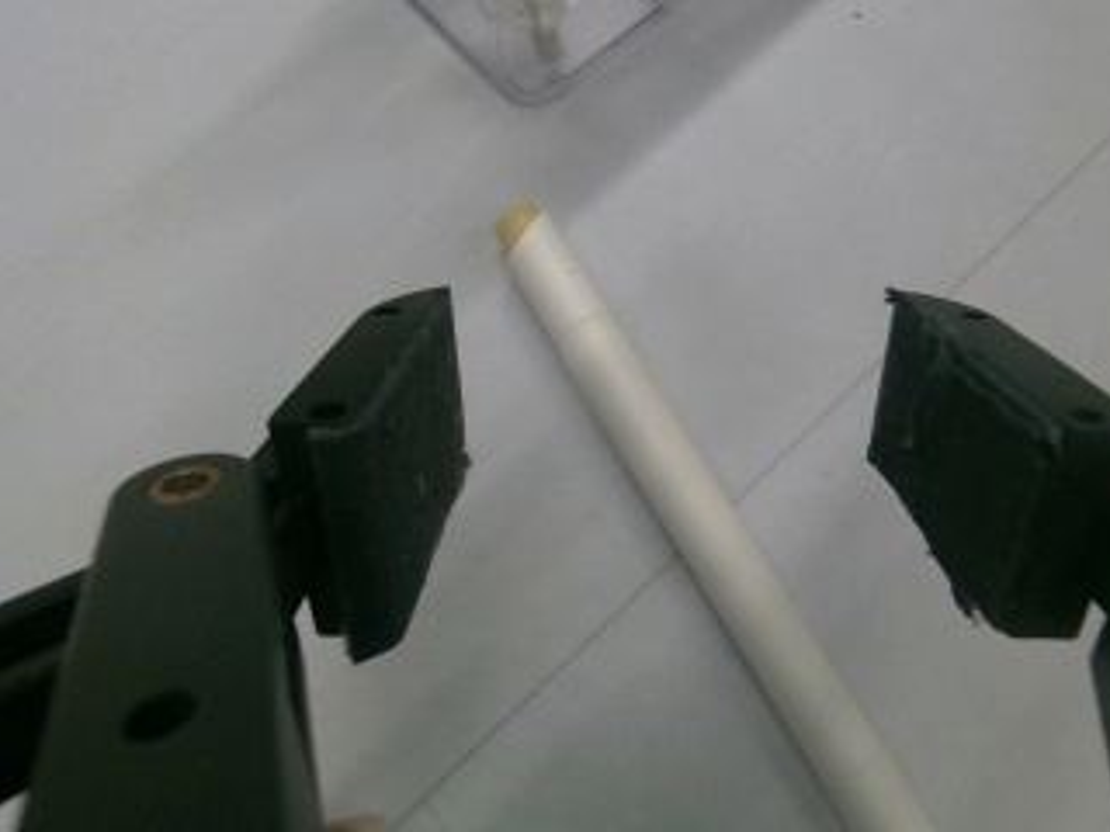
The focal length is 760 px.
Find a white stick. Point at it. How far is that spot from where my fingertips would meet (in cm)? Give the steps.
Where the fingertips would meet: pixel (654, 383), depth ≈ 10.8 cm
White stick: pixel (868, 788), depth ≈ 12.5 cm
Ahead = object depth − fingertip depth = 12.5 − 10.8 = 1.7 cm
Right of the fingertips ≈ 3.7 cm
Down from the fingertips ≈ 6.7 cm
Total distance = √(ahead² + right² + down²) = √(1.7² + 3.7² + 6.7²) = 7.8 cm
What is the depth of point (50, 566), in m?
0.136
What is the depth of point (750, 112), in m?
0.167
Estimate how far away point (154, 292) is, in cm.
15.0
